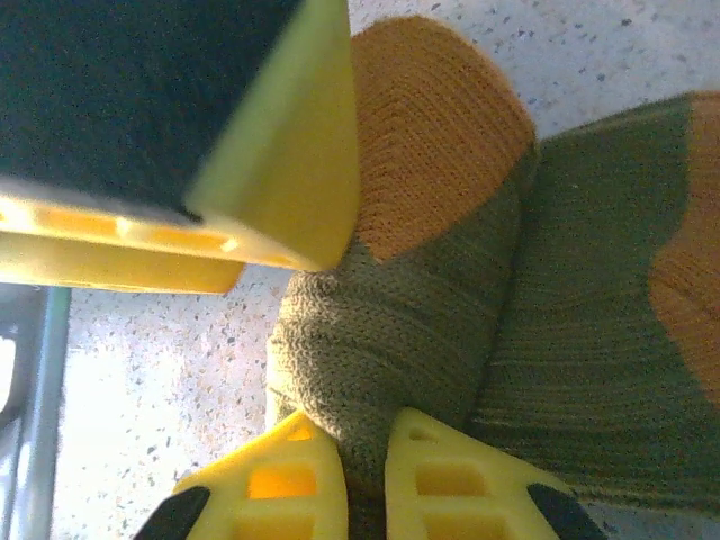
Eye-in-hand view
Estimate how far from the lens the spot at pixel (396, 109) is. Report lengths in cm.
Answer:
8.5 cm
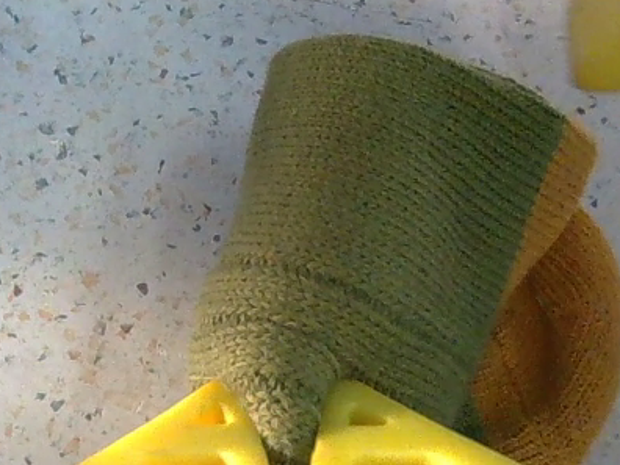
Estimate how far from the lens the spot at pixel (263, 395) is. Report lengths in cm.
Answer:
8.1 cm
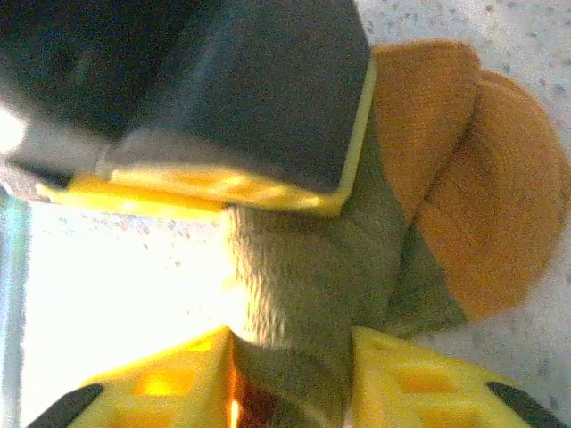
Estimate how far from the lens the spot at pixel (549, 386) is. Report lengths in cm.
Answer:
8.5 cm
